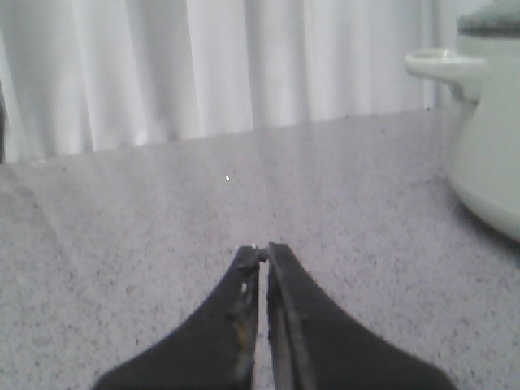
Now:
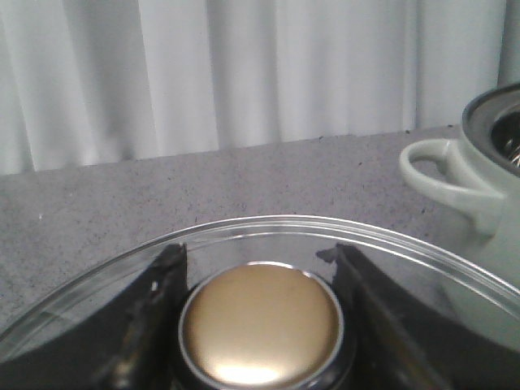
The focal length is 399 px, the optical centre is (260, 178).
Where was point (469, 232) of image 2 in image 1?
[462, 110]
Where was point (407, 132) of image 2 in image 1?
[428, 109]
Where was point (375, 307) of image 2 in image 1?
on the gripper
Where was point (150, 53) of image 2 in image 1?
[195, 42]
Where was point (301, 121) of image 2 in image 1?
[328, 102]
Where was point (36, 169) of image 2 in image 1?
[95, 149]
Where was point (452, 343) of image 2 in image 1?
on the gripper
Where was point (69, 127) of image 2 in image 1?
[125, 111]
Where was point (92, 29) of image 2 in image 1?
[147, 23]
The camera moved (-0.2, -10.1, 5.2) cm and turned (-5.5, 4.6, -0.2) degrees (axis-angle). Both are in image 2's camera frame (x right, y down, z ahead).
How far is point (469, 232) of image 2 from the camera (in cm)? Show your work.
Same point in image 1: (462, 110)
Lens distortion: small
Corrected for the turn = (462, 110) rotated by (5.5, -4.6, 0.2) degrees = (427, 74)
Disparity in y = 74 - 232 = -158 px
Pixels from centre = 74 - 178 = -104 px
Depth = (focal length · move down - pixels from centre · move ahead) / disparity = (399 · (-10.1) - (-104) · 5.2) / (-158) = (-4029.9 - (-540.8)) / (-158) = -3489.1 / (-158) = 22.1 cm
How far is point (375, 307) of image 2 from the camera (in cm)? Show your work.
Same point in image 1: it moves with the camera, so can't triangulate
Depth by eye ≈ 8.3 cm
